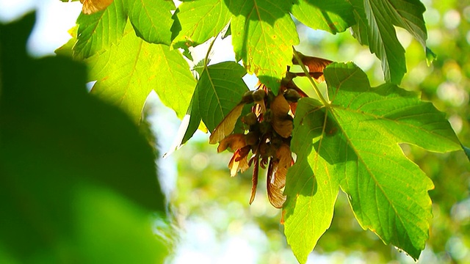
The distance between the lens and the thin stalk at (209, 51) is 583 mm.
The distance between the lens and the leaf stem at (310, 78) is 562 mm.
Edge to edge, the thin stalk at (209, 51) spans 2 mm.
